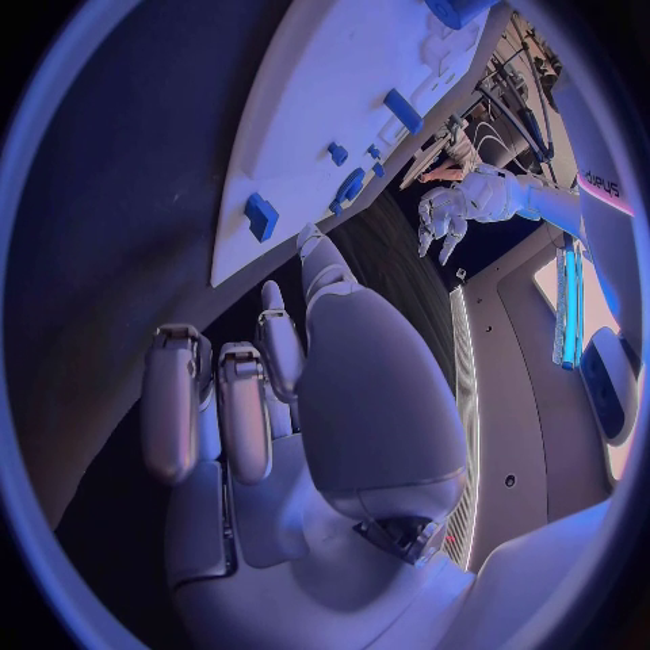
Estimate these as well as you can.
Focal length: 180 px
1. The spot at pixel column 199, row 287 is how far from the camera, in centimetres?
Roughly 16.9 centimetres.
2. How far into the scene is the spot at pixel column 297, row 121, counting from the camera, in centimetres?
Depth: 8.2 centimetres.
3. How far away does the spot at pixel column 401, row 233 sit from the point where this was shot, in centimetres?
Roughly 189.1 centimetres from the viewpoint.
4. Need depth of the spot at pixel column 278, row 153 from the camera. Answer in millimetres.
The camera is 96 millimetres from the spot at pixel column 278, row 153.
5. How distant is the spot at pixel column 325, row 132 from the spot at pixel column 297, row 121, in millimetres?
It comes to 40 millimetres.
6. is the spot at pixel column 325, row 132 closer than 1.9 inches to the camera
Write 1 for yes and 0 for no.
0
